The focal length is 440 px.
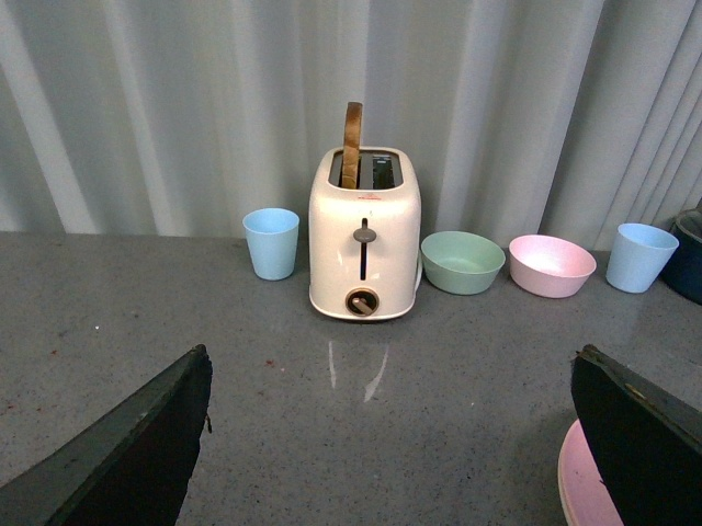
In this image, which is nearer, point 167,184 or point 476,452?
point 476,452

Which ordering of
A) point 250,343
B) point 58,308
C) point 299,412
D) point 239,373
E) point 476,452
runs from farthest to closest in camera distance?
point 58,308 > point 250,343 > point 239,373 > point 299,412 > point 476,452

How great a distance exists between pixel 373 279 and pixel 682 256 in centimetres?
46.6

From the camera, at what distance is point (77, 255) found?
0.674 metres

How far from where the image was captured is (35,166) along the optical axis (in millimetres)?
699

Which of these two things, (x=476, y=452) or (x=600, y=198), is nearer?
(x=476, y=452)

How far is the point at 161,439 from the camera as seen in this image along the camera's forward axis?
77 millimetres

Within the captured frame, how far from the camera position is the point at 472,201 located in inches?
28.03

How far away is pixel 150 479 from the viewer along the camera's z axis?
74 millimetres

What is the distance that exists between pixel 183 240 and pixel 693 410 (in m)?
0.732

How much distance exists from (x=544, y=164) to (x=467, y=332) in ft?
0.927

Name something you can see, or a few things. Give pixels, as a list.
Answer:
- pink plate [586, 487]

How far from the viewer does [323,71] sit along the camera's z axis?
0.610 m

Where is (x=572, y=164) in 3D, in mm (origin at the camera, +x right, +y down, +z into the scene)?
(339, -161, 666)

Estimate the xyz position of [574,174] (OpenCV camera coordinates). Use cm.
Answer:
(34.5, -14.6, 67.1)

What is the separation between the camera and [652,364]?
0.507 m

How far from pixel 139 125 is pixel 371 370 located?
0.474 meters

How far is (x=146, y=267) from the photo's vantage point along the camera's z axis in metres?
0.649
